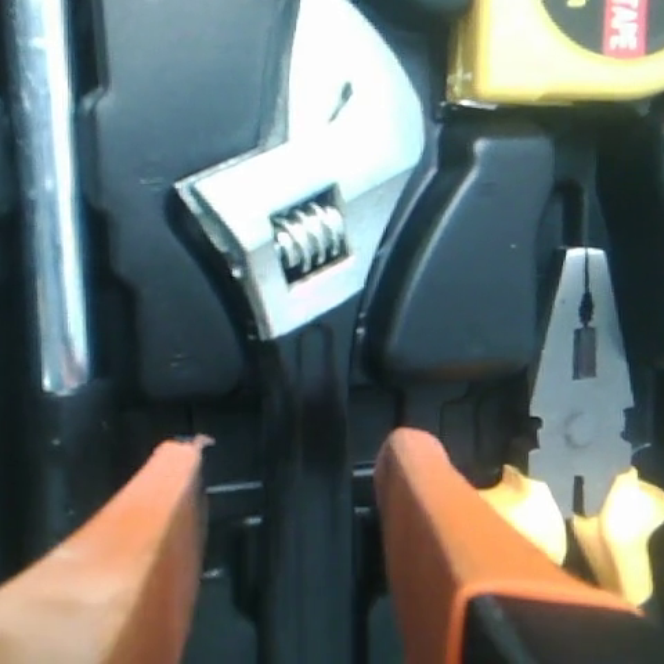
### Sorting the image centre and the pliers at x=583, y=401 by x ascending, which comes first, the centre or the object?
The centre

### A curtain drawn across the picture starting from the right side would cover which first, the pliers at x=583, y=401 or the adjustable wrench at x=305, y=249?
The pliers

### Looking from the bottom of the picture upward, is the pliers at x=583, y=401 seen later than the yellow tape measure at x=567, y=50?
No

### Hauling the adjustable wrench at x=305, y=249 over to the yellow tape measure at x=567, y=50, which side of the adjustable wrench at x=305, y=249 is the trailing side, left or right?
Left

